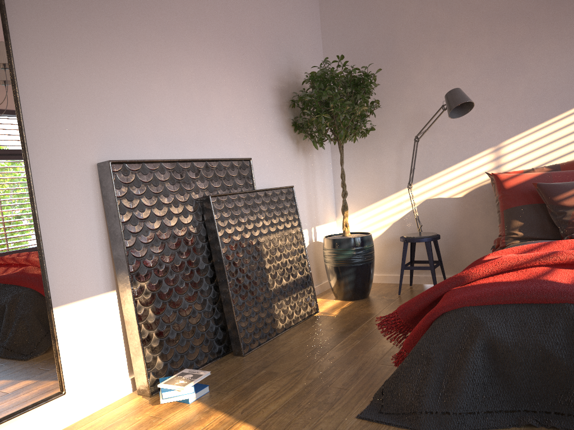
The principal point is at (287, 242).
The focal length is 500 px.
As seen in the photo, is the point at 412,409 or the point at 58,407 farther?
the point at 58,407

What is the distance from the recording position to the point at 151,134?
2851 millimetres

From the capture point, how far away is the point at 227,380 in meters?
2.73

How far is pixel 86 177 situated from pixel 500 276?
2063mm

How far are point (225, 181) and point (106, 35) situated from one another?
1.11 meters

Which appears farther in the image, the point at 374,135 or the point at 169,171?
the point at 374,135

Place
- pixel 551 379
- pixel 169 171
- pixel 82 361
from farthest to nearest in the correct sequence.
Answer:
pixel 169 171, pixel 82 361, pixel 551 379

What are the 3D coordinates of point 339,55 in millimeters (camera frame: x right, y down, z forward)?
(496, -1753, 4644)

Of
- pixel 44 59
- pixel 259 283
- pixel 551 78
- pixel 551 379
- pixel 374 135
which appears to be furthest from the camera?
pixel 374 135

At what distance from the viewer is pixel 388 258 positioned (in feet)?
15.5

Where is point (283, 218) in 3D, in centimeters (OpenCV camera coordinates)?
(-2, -18, 372)

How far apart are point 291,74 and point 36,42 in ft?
7.70

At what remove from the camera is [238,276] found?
3.16 metres

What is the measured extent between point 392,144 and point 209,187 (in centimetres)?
207

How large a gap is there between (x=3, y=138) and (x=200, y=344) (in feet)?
5.00

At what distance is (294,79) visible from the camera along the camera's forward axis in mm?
4261

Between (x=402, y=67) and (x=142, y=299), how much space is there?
3.10 metres

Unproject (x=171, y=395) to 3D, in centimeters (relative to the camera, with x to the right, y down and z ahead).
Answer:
(-57, 76, 246)

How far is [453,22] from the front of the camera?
4100 mm

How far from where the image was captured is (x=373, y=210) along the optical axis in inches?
185

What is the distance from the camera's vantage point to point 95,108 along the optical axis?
2.53m

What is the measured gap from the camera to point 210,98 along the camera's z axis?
3.31 metres

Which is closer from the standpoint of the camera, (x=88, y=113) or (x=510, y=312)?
(x=510, y=312)
